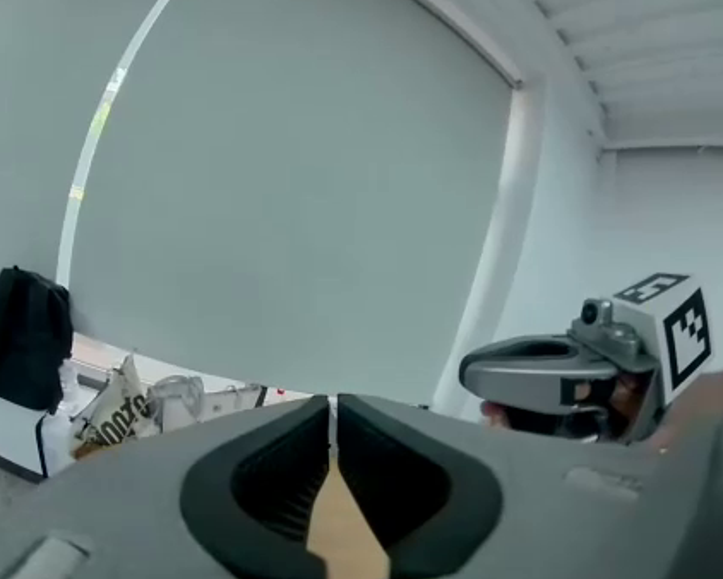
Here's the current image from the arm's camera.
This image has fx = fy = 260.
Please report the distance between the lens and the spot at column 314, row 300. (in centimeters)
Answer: 98.3 cm
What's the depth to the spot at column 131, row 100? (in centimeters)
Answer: 53.9 cm
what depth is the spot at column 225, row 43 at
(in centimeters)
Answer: 61.2 cm
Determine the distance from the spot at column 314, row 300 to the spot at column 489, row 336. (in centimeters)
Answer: 87.3 cm
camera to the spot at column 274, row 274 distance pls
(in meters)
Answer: 0.901 m
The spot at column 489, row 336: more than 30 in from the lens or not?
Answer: yes
